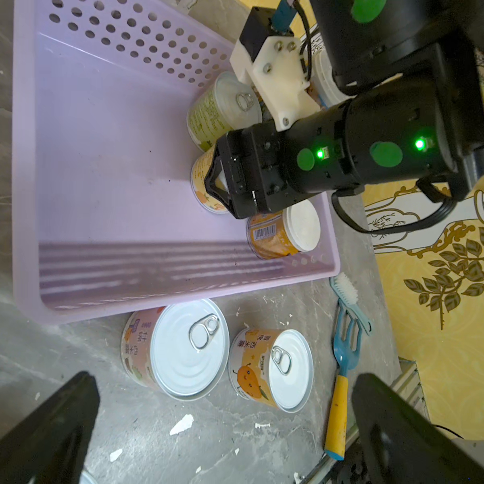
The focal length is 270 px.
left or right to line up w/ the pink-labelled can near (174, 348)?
left

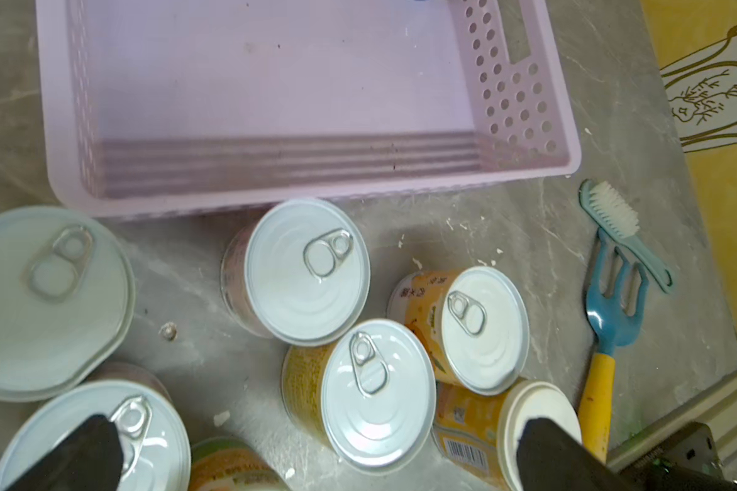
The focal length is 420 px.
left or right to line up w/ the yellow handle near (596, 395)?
right

